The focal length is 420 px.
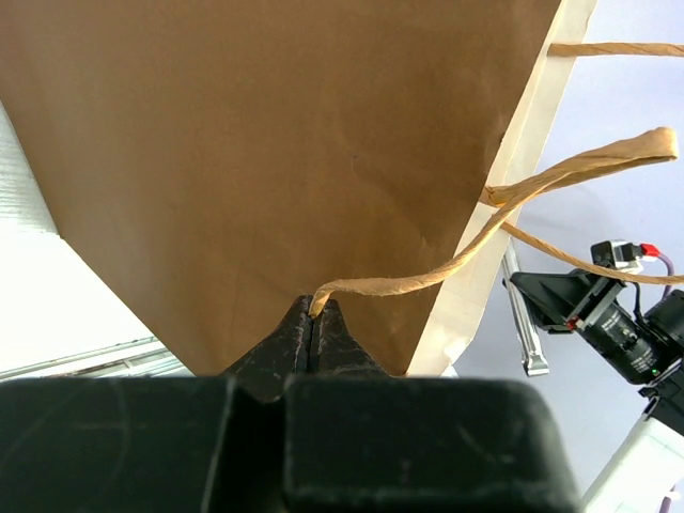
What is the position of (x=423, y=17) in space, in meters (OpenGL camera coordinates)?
(0.025, 0.068, -0.117)

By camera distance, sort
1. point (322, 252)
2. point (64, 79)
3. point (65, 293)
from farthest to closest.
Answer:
1. point (65, 293)
2. point (64, 79)
3. point (322, 252)

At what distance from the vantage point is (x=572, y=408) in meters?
0.789

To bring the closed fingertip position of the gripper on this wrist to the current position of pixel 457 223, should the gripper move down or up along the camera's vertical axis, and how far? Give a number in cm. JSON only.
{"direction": "up", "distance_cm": 2.8}

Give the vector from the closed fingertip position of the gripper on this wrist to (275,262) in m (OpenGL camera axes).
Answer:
(-0.020, 0.016, -0.029)

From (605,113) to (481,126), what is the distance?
76.0 centimetres

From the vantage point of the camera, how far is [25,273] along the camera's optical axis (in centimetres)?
29.6

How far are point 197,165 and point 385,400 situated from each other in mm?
172

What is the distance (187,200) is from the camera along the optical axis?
0.647 feet

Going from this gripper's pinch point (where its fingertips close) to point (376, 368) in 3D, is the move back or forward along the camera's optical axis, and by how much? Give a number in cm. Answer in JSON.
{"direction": "back", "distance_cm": 6.4}

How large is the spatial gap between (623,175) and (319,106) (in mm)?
760

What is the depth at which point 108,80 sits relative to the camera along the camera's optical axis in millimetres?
197

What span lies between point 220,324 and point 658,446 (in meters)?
0.546

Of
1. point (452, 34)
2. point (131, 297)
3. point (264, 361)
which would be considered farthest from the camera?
point (131, 297)

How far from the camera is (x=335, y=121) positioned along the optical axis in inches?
5.55

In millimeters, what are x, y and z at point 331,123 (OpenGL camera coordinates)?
(-1, 46, -142)

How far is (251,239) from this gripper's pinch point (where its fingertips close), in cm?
5.2

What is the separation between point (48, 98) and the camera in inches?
9.15

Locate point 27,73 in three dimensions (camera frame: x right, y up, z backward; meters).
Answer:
(-0.171, 0.104, -0.231)

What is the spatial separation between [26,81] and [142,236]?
0.111 meters

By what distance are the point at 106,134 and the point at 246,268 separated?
0.107m

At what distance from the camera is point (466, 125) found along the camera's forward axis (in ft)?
0.394

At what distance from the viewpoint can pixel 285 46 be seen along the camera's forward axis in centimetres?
14.0

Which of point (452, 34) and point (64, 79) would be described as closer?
point (452, 34)

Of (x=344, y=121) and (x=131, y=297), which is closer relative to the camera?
(x=344, y=121)

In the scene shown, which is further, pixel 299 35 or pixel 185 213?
pixel 185 213

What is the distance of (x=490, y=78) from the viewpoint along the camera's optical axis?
11.3 cm
